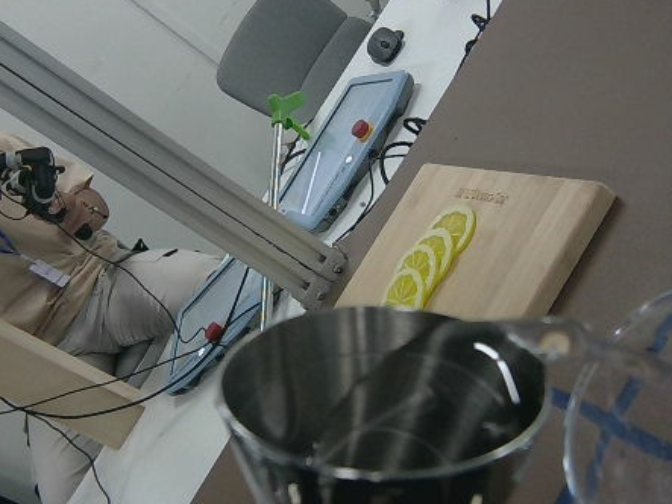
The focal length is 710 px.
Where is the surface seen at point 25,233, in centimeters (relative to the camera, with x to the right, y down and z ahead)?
(-72.6, -4.4, 162.6)

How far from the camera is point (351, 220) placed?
40.88 inches

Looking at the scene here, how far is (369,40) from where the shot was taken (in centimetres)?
132.0

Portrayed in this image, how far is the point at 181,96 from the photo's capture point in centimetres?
257.6

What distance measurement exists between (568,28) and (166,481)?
842mm

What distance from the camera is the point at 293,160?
53.43 inches

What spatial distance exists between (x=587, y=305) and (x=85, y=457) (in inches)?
50.00

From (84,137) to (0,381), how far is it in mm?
772

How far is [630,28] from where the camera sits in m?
0.569

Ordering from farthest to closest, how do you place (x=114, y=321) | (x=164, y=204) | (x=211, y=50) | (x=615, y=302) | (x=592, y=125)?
(x=211, y=50) → (x=114, y=321) → (x=164, y=204) → (x=592, y=125) → (x=615, y=302)

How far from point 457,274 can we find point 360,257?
0.173 metres

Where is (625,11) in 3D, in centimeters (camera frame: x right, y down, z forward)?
(24.2, -20.1, 58.7)

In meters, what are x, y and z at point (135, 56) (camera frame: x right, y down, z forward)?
(-0.721, -0.702, 2.489)

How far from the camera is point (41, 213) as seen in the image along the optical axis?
127.7 centimetres

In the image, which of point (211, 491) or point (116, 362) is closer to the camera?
point (211, 491)

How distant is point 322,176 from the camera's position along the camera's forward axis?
115.1 cm

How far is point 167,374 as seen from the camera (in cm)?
132.8

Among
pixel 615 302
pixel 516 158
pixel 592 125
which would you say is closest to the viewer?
pixel 615 302

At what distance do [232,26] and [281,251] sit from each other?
83.58 inches

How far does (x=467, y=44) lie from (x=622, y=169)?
17.05 inches

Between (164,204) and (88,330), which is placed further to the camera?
(88,330)

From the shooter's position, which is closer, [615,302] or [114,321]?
[615,302]

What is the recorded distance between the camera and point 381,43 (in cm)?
128.5
